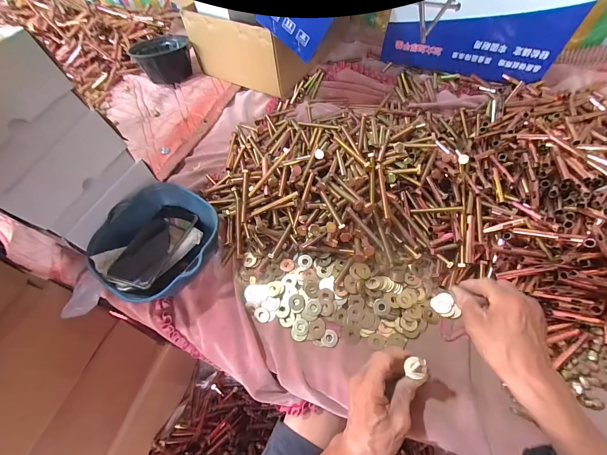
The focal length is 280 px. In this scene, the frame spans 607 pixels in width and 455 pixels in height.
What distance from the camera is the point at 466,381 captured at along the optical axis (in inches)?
15.33

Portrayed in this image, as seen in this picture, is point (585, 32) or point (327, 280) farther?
point (585, 32)

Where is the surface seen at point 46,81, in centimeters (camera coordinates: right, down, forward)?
(-32.0, -18.3, 35.3)

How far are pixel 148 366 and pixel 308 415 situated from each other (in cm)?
44.6

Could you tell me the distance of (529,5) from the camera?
0.586 m

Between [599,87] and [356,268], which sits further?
[599,87]

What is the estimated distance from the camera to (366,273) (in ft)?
1.480

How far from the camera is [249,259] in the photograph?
0.493 m

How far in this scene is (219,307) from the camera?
17.80 inches

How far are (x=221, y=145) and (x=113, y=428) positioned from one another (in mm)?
643

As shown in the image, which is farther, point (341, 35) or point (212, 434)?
point (341, 35)

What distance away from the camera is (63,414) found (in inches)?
17.59

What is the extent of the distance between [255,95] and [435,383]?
2.420ft

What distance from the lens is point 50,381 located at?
0.425 m

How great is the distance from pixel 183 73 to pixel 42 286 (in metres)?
0.622

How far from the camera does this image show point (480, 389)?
15.11 inches

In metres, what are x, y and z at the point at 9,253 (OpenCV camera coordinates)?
(-0.546, 0.049, 0.525)

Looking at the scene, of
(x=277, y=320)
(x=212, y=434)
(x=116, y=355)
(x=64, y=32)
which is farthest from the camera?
(x=64, y=32)

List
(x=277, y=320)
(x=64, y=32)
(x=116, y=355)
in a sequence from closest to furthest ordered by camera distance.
(x=277, y=320), (x=116, y=355), (x=64, y=32)

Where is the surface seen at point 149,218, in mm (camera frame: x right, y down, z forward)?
(-270, -17, 497)

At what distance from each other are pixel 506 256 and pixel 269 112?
58.9 centimetres

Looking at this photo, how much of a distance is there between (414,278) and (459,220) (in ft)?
0.411

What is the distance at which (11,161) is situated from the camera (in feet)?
1.109
